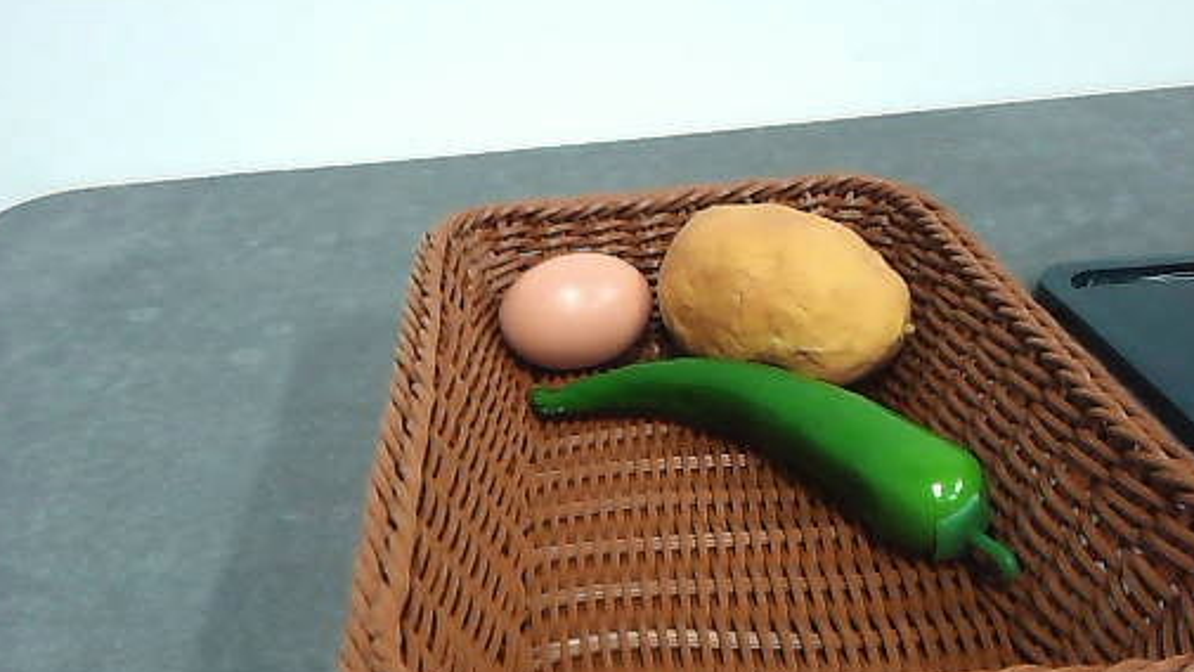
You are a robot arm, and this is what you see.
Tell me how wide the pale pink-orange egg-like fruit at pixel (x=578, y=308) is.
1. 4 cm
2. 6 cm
2. 6 cm
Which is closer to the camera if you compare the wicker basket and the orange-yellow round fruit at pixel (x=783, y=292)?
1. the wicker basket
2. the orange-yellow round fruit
1. the wicker basket
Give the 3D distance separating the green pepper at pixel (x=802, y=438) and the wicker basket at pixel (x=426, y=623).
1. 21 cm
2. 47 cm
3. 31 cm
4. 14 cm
4. 14 cm
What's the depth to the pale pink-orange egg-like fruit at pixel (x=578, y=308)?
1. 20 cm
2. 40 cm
2. 40 cm
